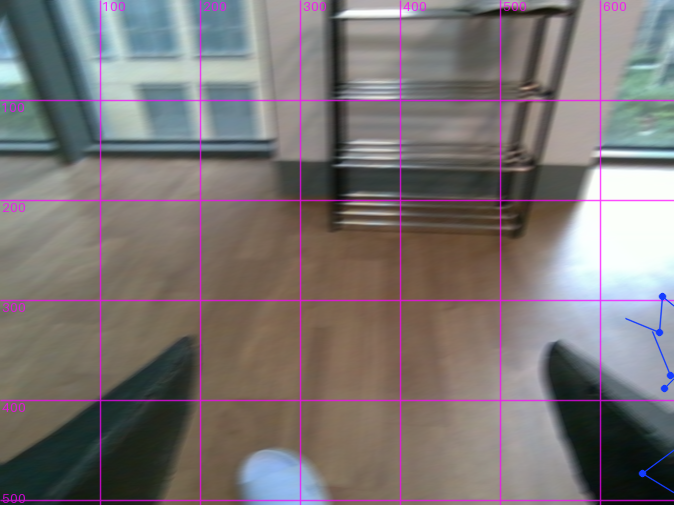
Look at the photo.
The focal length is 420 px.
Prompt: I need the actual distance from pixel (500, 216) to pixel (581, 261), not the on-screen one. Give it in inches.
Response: 10.7

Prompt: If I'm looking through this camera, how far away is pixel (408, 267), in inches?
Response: 39.7

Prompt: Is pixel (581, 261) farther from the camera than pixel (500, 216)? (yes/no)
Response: no

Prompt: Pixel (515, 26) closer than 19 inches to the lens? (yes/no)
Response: no

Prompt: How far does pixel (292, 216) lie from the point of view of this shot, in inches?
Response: 48.4

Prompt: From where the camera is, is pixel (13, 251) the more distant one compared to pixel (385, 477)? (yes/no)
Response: yes

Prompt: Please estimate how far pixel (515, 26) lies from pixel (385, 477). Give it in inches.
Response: 41.6

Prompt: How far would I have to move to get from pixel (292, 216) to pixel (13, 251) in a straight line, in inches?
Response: 28.5

